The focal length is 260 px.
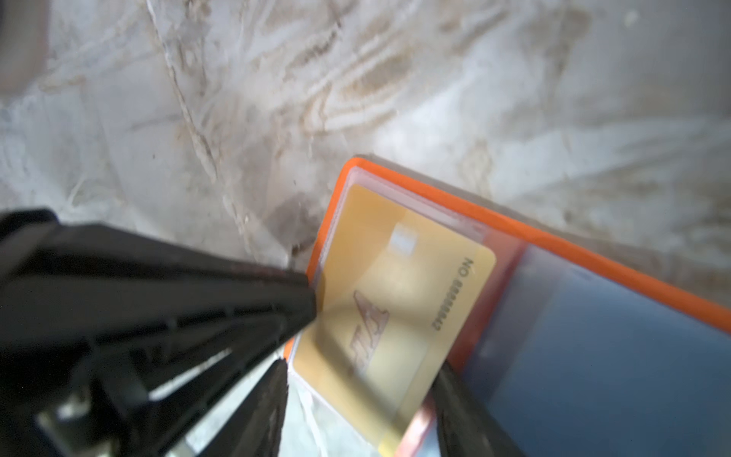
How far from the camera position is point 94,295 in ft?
0.210

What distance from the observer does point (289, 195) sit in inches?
4.73

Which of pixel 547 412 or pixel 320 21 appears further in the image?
pixel 320 21

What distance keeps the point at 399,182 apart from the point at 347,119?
0.112 ft

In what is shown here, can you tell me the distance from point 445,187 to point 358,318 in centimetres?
5.6

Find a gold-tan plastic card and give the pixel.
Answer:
(395, 316)

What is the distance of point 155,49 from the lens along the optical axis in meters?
0.149

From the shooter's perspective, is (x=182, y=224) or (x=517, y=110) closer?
(x=517, y=110)

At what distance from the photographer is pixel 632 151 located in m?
0.072

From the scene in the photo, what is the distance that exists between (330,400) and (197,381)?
5.1 cm

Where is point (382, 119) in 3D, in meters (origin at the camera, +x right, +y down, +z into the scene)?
(0.008, -0.039, 0.100)

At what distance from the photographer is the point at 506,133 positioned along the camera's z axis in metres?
0.084

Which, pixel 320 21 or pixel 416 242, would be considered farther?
pixel 320 21

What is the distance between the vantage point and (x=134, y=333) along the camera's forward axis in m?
0.065

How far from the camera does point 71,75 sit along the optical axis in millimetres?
189

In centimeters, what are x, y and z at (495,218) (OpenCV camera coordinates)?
(4.4, -0.3, 8.5)

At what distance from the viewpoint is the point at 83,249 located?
0.241ft

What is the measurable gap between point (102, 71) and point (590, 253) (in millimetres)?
282
